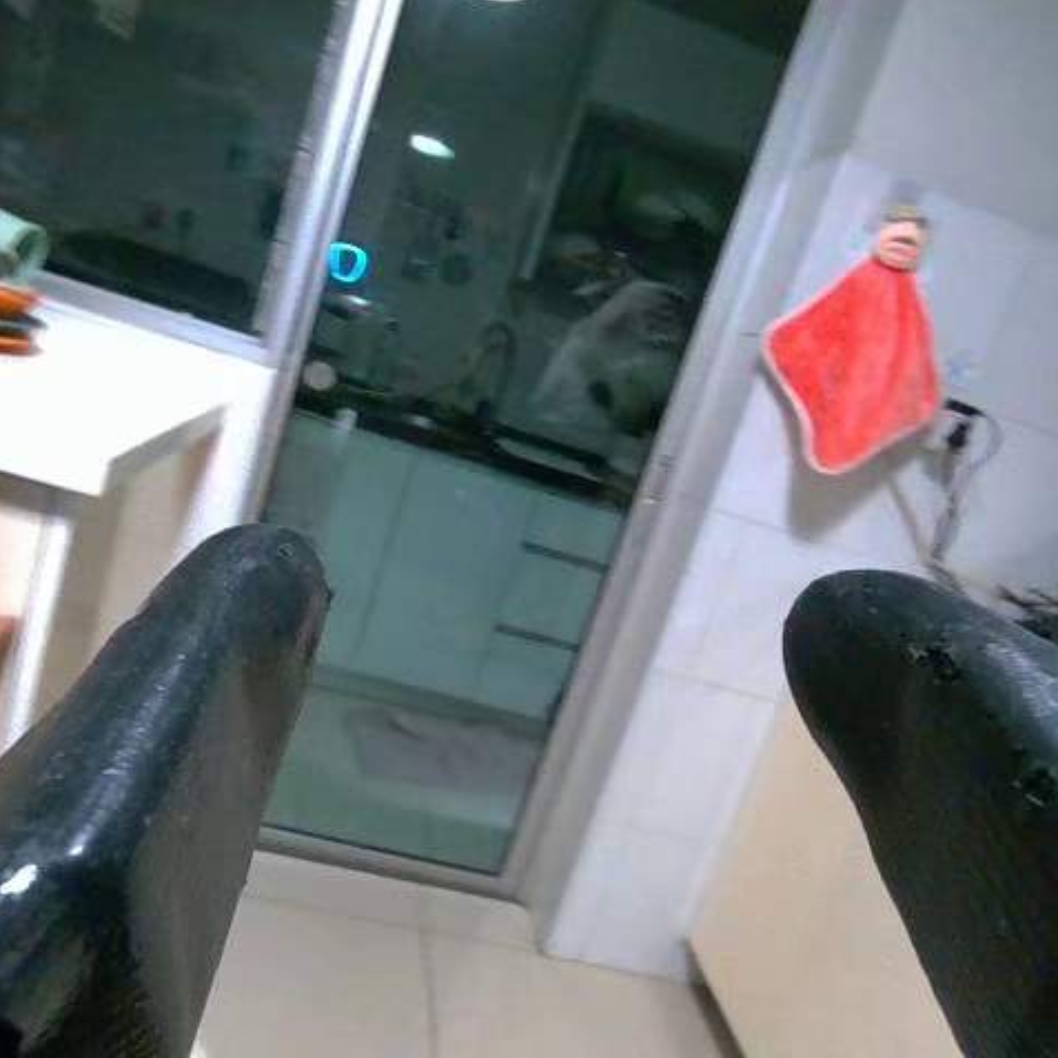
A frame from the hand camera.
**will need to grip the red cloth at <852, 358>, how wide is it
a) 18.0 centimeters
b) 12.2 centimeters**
a) 18.0 centimeters

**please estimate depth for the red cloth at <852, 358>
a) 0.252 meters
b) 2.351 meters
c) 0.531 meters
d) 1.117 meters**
d) 1.117 meters

